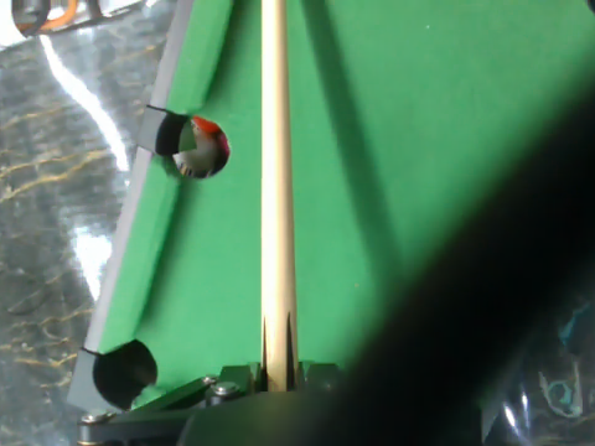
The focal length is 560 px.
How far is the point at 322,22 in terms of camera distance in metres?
0.29

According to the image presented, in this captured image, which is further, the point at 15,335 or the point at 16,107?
the point at 15,335

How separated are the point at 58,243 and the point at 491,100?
1.004ft

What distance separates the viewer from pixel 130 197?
31.1 cm

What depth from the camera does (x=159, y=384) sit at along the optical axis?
1.149 feet

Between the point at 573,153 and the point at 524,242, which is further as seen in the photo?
the point at 524,242

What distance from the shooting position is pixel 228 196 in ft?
1.04

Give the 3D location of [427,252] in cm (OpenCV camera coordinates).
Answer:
(6.9, 1.6, 30.1)

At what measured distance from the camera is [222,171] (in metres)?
0.32

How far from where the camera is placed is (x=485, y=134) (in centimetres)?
28.3

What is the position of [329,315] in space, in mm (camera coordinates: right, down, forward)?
(18, 52, 319)

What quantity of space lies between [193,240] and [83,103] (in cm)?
13.8

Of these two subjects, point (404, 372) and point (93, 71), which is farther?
point (93, 71)

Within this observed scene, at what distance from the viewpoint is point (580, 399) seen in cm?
34.9

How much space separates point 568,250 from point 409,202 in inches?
3.90

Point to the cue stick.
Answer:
(275, 186)

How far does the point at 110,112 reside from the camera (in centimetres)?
37.8

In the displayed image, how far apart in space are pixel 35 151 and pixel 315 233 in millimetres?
220
